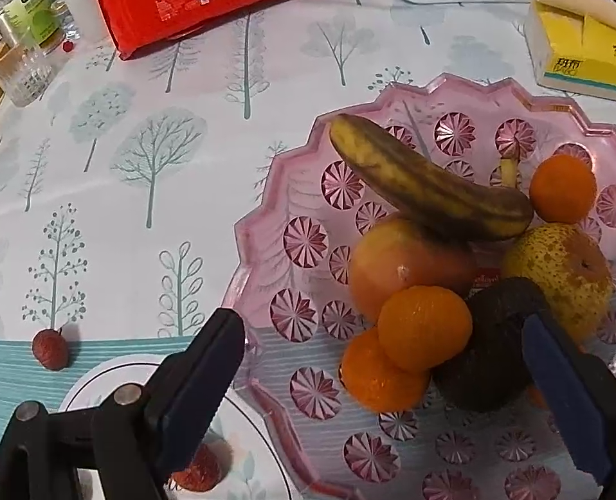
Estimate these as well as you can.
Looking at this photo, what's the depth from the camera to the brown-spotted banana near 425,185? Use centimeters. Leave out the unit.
17.5
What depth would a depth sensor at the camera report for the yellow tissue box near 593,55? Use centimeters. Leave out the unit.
24.6
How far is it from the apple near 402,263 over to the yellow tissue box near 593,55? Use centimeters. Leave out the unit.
27.1
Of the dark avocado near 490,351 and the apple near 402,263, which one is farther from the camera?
apple
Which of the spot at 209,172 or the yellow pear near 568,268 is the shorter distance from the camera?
yellow pear near 568,268
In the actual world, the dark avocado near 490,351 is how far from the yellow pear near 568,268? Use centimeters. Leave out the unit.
6.3
